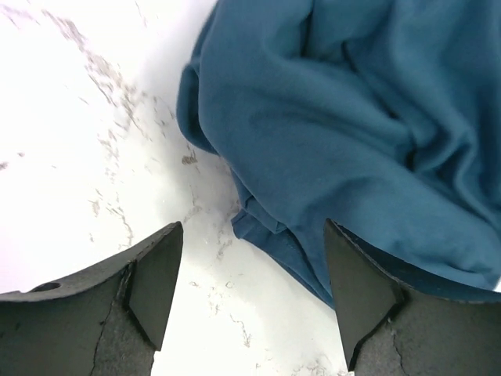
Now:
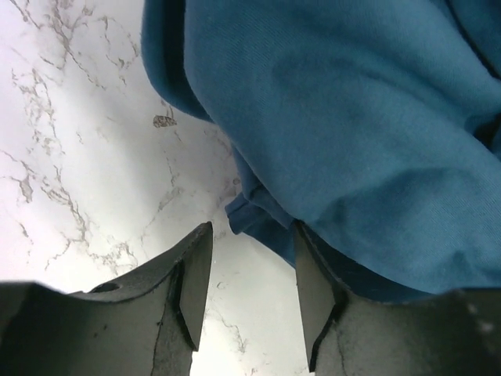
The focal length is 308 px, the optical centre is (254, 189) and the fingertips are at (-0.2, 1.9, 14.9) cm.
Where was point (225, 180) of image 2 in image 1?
[231, 201]
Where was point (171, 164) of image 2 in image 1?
[193, 190]
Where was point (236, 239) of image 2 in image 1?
[239, 245]
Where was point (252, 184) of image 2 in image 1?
[245, 196]
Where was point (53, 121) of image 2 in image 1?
[118, 162]
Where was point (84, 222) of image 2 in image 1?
[132, 231]
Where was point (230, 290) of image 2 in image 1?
[237, 289]
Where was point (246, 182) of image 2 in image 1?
[241, 195]
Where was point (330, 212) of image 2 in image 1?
[303, 217]
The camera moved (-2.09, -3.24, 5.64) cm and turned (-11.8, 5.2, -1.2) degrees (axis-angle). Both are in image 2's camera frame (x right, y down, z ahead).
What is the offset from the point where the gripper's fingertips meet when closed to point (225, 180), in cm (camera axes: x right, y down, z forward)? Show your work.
In image 1: (231, 201)
Lens distortion: small
Without the rotation = (231, 201) rotated by (11.8, -5.2, 1.2) degrees = (202, 136)
Shift in y = 136 − 180 = -44 px
Pixels from centre = 136 − 189 = -53 px
Depth = (focal length × move down − pixels from centre × move ahead) ÷ shift = (308 × (-3.24) − (-53) × 5.64) ÷ (-44) = (-997.92 − (-298.92)) ÷ (-44) = -699 ÷ (-44) = 15.9 cm
Right of the camera = (x − centre x) × depth ÷ focal length = (225 − 254) × 15.9 ÷ 308 = -1.5 cm
Down from the camera = (y − centre y) × depth ÷ focal length = (180 − 189) × 15.9 ÷ 308 = -0.5 cm
Offset = (right, down, depth) − fingertips = (-1.5, -0.5, 15.9) − (-0.2, 1.9, 14.9) = (-1.3, -2.4, 1.0) cm
Would closing now pinch that exact spot? no
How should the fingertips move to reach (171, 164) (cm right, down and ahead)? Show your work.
In image 1: (193, 190)
Lens distortion: small
Without the rotation = (193, 190) rotated by (11.8, -5.2, 1.2) degrees = (162, 123)
Shift in y = 123 − 164 = -41 px
Pixels from centre = 123 − 189 = -66 px
Depth = (focal length × move down − pixels from centre × move ahead) ÷ shift = (308 × (-3.24) − (-66) × 5.64) ÷ (-41) = (-997.92 − (-372.24)) ÷ (-41) = -625.68 ÷ (-41) = 15.3 cm
Right of the camera = (x − centre x) × depth ÷ focal length = (171 − 254) × 15.3 ÷ 308 = -4.1 cm
Down from the camera = (y − centre y) × depth ÷ focal length = (164 − 189) × 15.3 ÷ 308 = -1.2 cm
Offset = (right, down, depth) − fingertips = (-4.1, -1.2, 15.3) − (-0.2, 1.9, 14.9) = (-3.9, -3.1, 0.4) cm
Would closing now pinch that exact spot? no
